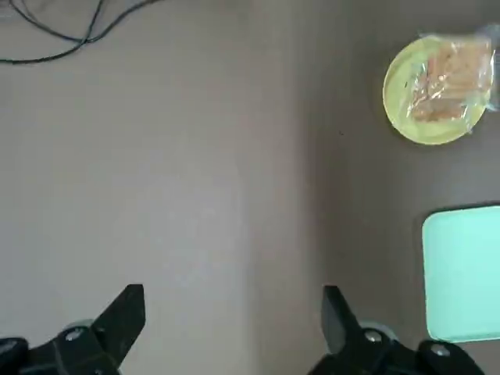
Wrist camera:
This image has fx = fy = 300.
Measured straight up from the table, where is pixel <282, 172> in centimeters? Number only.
0.0
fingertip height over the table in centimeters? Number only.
42.9
